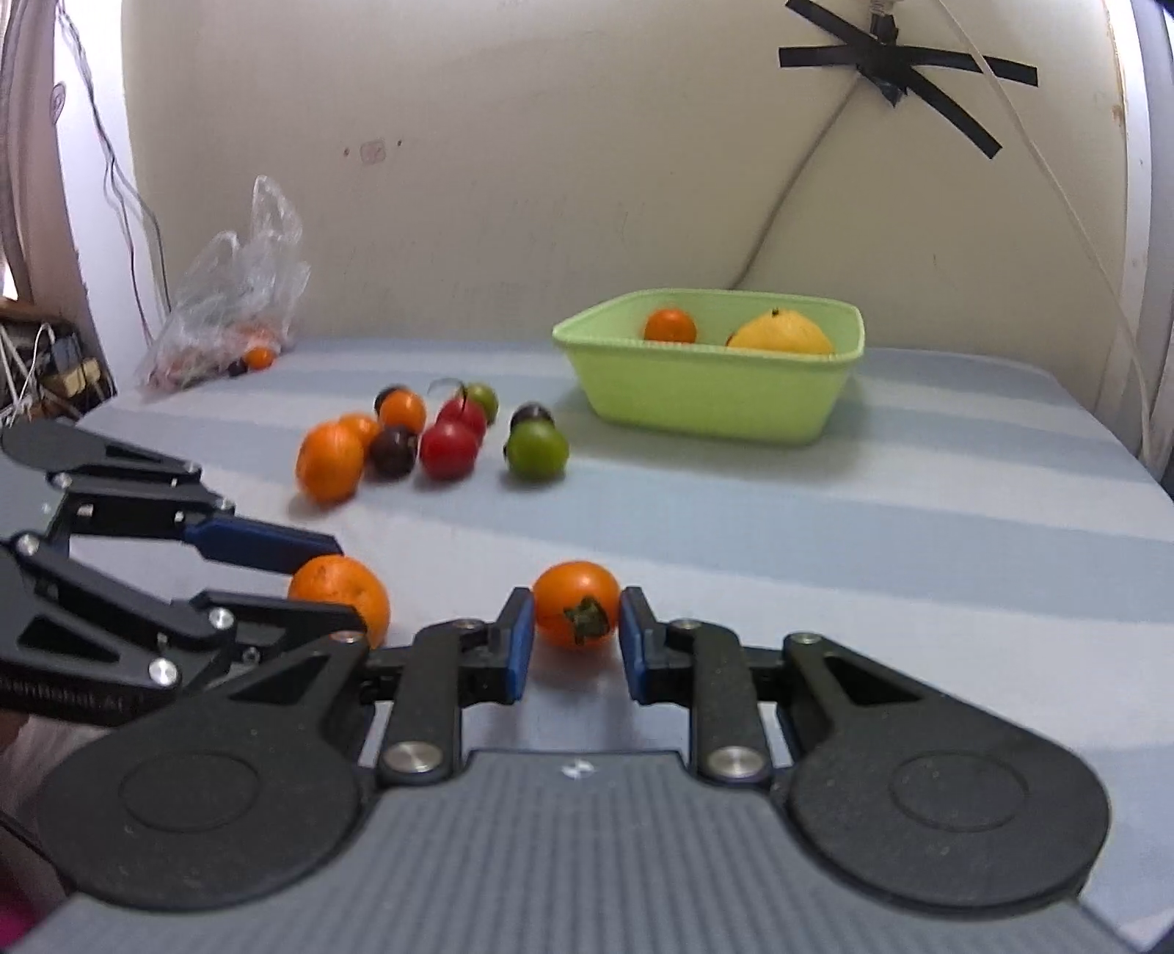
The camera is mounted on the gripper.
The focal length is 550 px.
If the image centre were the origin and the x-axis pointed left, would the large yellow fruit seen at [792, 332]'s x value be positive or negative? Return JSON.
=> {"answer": "negative"}
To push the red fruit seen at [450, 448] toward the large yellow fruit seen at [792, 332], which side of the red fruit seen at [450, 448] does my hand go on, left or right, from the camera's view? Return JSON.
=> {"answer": "left"}
